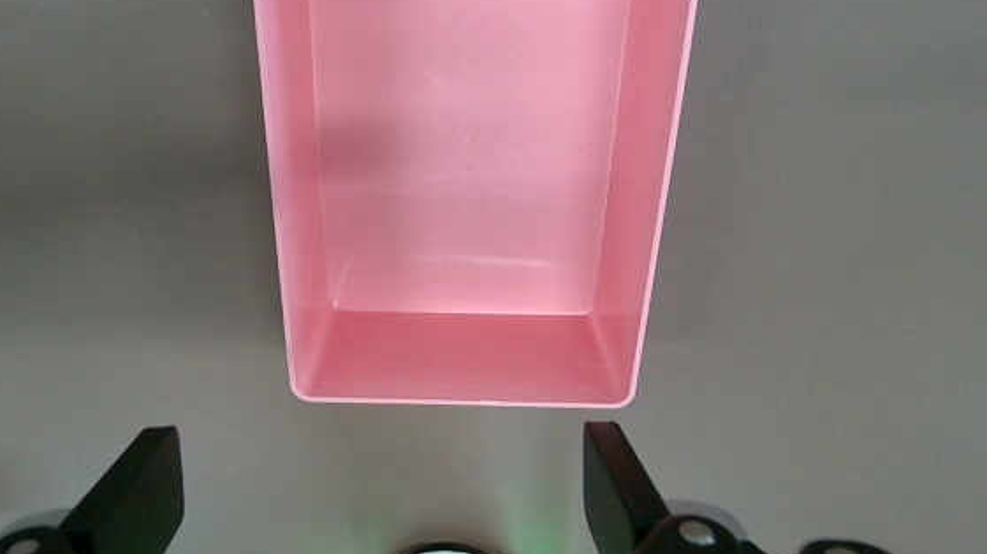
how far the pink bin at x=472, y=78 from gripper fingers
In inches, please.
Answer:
The fingertips are 13.8in from the pink bin.
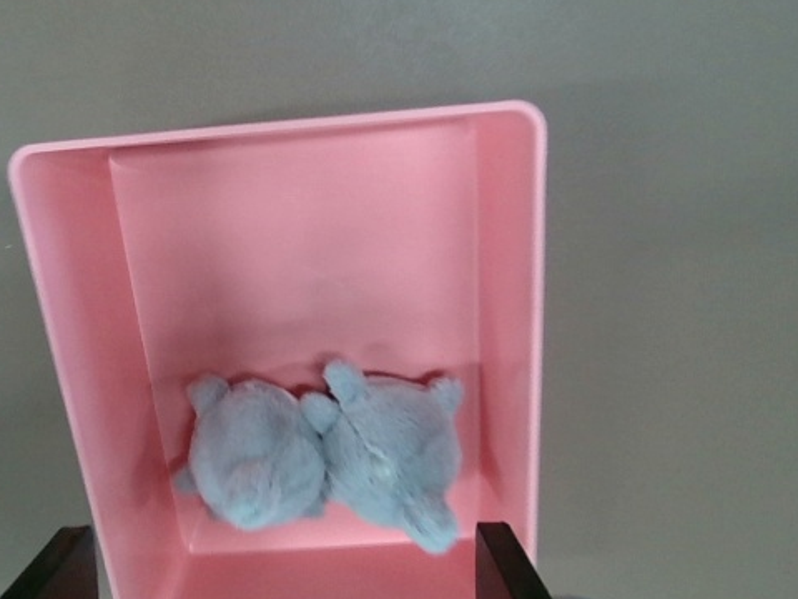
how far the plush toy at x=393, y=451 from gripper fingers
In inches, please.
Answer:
The fingertips are 8.3in from the plush toy at x=393, y=451.
